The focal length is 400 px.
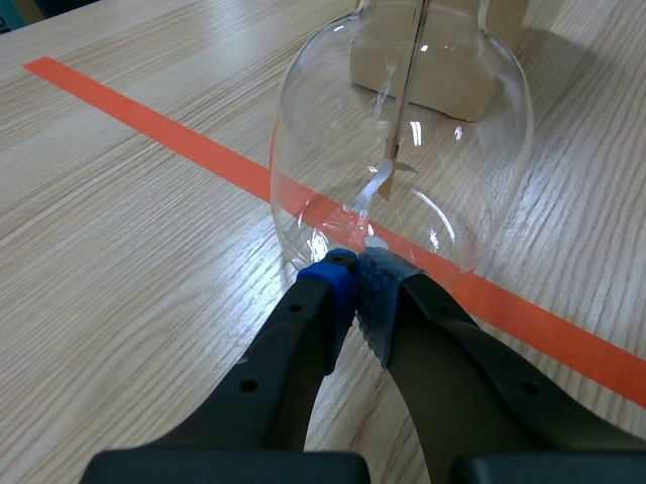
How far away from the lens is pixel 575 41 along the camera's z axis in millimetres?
329

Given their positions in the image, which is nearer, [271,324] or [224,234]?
[271,324]

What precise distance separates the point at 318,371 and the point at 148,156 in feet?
0.555

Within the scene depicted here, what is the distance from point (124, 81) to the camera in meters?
0.273

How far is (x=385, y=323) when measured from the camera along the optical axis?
0.130 meters

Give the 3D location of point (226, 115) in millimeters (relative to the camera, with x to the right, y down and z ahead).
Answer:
(-63, -85, 249)

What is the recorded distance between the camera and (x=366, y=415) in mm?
138

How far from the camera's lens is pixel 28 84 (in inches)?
10.62

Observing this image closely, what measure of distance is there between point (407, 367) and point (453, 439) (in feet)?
0.088

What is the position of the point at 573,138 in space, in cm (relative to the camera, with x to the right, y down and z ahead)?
(15.5, -7.0, 24.6)

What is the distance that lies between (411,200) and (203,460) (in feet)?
0.655

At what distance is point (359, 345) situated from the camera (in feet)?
0.507

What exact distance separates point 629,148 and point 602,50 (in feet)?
0.440

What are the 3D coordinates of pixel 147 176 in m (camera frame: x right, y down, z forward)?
(-0.096, -0.040, 0.212)

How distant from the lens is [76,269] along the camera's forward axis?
17.4 cm

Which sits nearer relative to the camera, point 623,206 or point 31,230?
point 31,230

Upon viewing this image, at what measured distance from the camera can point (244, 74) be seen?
28.1 centimetres

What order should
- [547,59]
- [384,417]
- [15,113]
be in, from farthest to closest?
[547,59], [15,113], [384,417]

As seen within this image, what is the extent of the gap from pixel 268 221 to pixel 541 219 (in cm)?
13.8

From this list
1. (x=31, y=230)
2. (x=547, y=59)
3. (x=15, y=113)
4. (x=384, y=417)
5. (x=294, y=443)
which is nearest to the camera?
(x=294, y=443)

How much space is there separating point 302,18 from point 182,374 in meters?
0.317

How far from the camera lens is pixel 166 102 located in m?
0.257

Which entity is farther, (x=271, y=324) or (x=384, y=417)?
(x=384, y=417)
